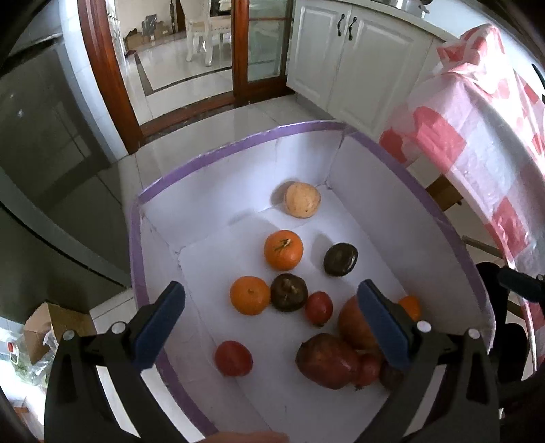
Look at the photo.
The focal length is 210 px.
Q1. what is the distance from camera to point (304, 166) minus the distance to point (418, 136)
Answer in mm. Leave out the unit.
A1. 137

Q2. Find the depth of point (386, 248). Answer in mm. Leave out the unit.
A2. 250

Q3. Which of point (265, 236) and point (229, 108) is at the greater distance from the camera?
A3. point (229, 108)

